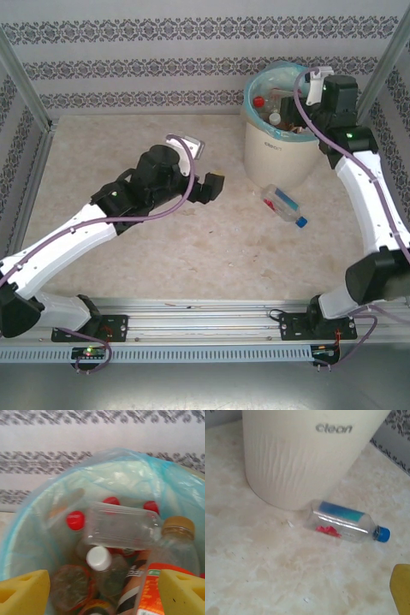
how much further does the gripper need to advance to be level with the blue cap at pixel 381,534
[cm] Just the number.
27.9
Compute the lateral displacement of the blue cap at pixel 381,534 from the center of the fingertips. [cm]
19.4 right
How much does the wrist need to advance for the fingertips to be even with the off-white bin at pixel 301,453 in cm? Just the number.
24.6
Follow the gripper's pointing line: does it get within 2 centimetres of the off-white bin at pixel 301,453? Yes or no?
no
